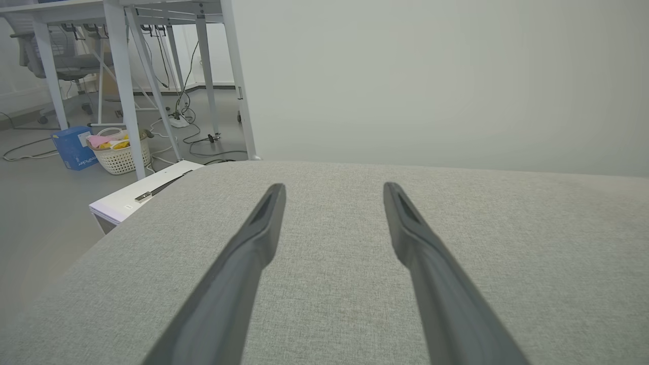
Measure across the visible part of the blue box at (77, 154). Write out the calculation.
Actual size ≈ 22.3 cm
Endpoints: (69, 128), (82, 169)
Apparent size = sqrt((82 - 69)^2 + (169 - 128)^2) = 43 px
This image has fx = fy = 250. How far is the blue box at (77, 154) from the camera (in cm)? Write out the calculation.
Distance from the camera = focal length * actual size / apparent size = 250 * 22.3 / 43 = 129.7 cm
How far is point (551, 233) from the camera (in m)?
0.290
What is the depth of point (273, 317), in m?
0.220
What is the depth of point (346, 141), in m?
0.715
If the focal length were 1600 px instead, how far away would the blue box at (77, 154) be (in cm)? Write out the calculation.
Distance from the camera = focal length * actual size / apparent size = 1600 * 22.3 / 43 = 829.8 cm
